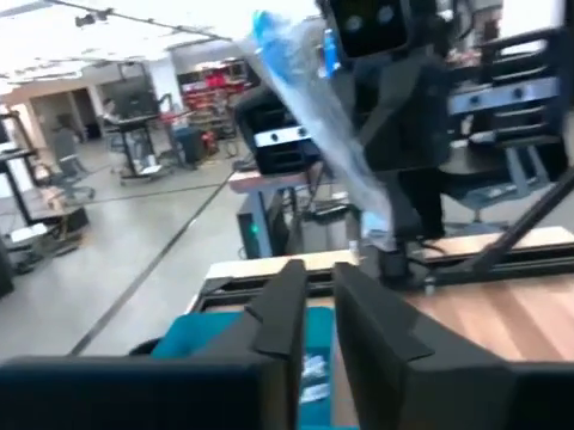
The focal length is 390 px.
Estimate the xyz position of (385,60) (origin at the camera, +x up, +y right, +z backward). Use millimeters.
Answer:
(92, 59, -231)

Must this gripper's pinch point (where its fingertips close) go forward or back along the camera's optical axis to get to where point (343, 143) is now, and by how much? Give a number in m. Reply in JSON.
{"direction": "forward", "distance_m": 0.058}

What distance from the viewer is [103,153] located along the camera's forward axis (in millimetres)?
6208

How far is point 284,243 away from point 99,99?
4.768 m

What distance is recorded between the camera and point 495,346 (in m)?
0.527

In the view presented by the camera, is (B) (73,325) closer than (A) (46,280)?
Yes

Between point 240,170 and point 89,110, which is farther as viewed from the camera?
point 89,110

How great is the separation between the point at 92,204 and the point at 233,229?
282.3 centimetres

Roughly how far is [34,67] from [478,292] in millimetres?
6291

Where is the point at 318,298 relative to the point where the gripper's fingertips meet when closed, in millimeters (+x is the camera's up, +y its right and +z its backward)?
(-135, 50, -611)

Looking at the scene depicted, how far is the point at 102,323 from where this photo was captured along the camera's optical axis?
246.5 centimetres

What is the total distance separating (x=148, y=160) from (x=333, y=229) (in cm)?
426.2

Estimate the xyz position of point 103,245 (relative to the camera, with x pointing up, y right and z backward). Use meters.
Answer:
(-0.309, -1.852, -3.879)

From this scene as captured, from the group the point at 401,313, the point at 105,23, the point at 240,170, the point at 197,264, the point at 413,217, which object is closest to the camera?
the point at 401,313

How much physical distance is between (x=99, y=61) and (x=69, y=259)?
129.30 inches

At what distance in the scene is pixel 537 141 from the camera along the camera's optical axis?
20.8cm

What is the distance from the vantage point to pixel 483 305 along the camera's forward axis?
61.4cm

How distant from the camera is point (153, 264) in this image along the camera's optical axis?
320.9cm

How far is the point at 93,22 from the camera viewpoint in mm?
5311

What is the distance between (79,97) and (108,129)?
58.1 cm

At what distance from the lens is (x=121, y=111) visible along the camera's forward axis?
18.981 ft

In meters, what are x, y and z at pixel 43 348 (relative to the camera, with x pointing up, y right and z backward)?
(-0.813, -1.481, -2.317)

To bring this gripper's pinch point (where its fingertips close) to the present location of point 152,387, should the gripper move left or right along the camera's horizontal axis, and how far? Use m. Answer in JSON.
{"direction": "left", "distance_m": 0.021}

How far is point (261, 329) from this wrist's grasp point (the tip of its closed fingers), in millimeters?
44

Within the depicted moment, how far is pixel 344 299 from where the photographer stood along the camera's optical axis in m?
0.091

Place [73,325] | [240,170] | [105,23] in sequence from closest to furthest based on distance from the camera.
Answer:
[240,170] → [73,325] → [105,23]

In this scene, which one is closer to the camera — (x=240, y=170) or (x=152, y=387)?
(x=152, y=387)
